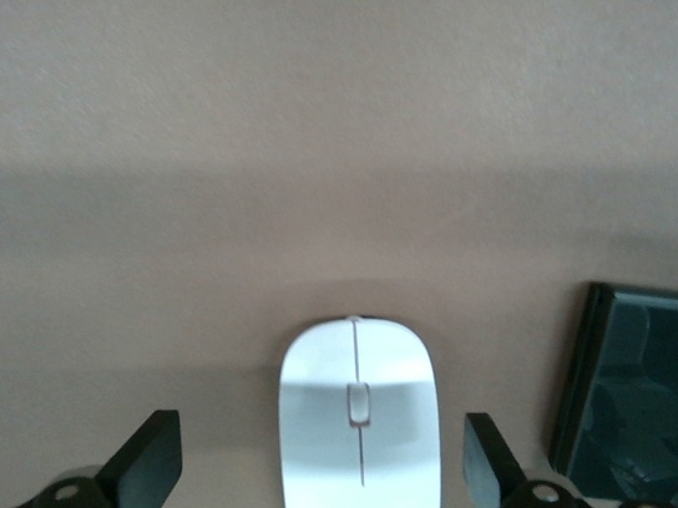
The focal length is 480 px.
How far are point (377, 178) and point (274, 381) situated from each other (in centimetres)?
8.6

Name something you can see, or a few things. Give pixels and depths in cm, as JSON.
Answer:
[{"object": "white mouse", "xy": [360, 453], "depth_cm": 16.7}]

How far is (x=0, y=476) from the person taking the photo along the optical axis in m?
0.19

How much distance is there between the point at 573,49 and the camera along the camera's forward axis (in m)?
0.16

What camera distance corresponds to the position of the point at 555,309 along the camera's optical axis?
0.18 m

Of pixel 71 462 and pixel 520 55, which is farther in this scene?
pixel 71 462

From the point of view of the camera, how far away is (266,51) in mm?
161

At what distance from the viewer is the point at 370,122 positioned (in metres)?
0.17

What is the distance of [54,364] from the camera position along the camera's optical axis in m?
0.18

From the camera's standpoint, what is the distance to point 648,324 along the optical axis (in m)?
0.17

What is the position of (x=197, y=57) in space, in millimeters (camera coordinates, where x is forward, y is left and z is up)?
(161, 47, 65)

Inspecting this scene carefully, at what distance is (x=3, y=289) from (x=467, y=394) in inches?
7.03

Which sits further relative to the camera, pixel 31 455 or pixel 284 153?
pixel 31 455

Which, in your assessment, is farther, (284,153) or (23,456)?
(23,456)

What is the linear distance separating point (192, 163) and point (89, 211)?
0.134ft

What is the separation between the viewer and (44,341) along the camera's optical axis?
182mm

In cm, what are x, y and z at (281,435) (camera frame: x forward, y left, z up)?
(16.9, 2.0, -6.4)

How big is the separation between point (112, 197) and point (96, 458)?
0.10 meters
